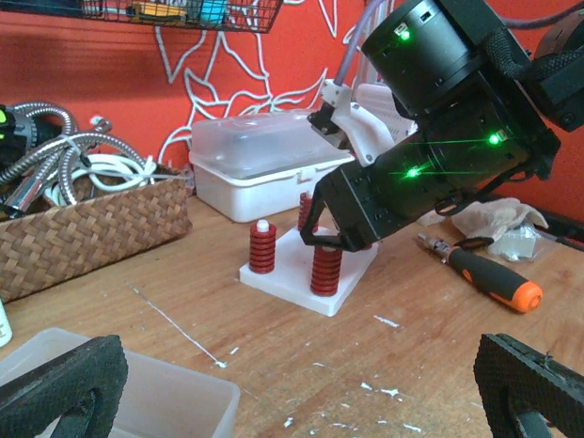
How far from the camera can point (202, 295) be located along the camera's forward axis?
401 mm

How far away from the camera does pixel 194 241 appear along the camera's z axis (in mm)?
507

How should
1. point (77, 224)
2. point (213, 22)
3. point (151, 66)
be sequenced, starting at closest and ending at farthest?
point (77, 224) → point (213, 22) → point (151, 66)

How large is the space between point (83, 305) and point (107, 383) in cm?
33.6

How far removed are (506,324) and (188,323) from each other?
1.091 feet

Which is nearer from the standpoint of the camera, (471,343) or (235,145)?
(471,343)

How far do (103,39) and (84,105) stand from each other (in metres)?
0.097

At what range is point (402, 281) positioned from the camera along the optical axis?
0.447 meters

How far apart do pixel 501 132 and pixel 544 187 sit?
548mm

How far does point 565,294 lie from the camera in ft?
1.447

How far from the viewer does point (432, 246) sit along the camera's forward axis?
0.510m

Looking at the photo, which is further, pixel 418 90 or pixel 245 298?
pixel 245 298

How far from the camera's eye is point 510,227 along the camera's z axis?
1.629ft

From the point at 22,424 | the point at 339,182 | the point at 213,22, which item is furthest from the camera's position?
the point at 213,22

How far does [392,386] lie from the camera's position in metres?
0.304

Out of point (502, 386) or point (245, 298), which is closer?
point (502, 386)

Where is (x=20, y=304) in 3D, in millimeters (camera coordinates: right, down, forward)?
(-275, 86, 368)

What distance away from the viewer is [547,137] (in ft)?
0.736

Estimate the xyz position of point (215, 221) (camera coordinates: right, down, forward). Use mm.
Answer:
(-116, 4, 563)

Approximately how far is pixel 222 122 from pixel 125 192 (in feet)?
0.673

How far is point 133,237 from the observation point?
1.439ft

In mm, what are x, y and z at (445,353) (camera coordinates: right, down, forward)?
(145, 128, 341)

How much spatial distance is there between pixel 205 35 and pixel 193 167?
22.0cm
